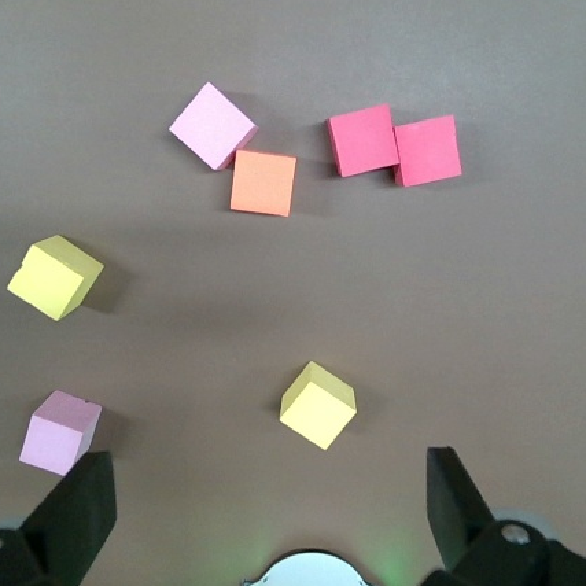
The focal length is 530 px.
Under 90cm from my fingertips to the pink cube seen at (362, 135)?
Yes.
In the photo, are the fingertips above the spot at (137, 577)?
Yes.
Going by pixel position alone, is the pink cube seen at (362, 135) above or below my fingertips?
Above.
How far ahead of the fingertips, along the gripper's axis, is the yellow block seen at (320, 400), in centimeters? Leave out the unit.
40
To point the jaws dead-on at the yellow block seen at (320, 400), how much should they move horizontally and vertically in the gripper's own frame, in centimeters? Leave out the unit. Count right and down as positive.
[3, 14]
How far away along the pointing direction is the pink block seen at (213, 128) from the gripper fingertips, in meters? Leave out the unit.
0.37
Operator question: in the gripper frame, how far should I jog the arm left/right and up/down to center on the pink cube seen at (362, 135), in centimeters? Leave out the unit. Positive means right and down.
[7, -14]
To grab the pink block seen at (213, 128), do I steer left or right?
left
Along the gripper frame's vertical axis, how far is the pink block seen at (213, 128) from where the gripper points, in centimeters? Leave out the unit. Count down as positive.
-15
